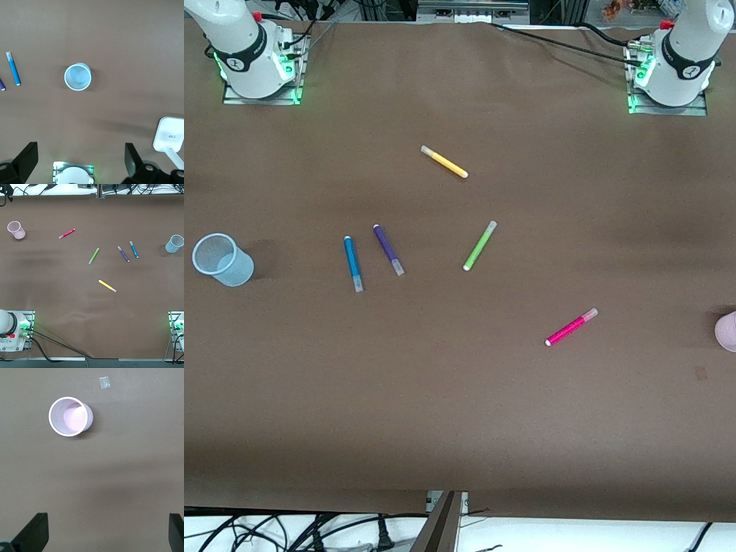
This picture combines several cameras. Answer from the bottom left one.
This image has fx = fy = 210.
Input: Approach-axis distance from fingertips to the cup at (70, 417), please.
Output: 40.2 centimeters
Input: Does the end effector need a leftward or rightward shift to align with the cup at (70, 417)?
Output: left
